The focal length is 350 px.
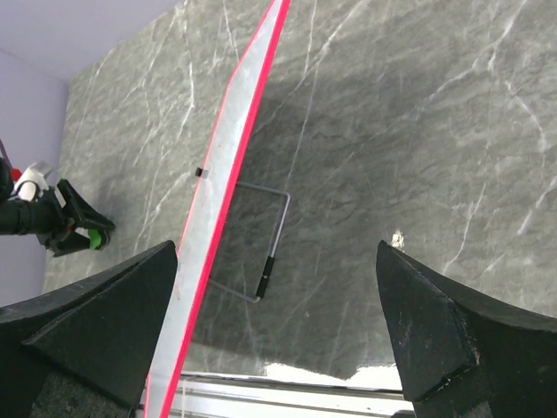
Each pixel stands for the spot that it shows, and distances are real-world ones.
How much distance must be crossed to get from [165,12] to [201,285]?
28.01 inches

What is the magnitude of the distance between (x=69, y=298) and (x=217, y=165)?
28.4cm

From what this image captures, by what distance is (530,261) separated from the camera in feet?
1.020

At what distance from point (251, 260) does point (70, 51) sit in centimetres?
75.4

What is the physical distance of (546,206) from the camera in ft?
1.026

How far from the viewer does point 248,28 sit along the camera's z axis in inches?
23.18

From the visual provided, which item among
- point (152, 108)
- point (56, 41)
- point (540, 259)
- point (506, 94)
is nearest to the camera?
point (540, 259)

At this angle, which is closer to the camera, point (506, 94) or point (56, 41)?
point (506, 94)

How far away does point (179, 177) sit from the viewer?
0.607 m

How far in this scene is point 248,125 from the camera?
259 mm

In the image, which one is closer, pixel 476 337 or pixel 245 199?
pixel 476 337

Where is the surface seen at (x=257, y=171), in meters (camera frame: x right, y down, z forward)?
(-0.031, -0.055, 0.513)

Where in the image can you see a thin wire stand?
[266, 277]

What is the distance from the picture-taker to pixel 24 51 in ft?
2.808

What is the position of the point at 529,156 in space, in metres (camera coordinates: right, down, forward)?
(0.243, -0.050, 0.328)

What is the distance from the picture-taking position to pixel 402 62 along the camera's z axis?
0.420 metres

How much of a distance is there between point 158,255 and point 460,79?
1.260 feet

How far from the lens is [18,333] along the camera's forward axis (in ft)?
0.213

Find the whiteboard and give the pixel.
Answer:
(222,156)
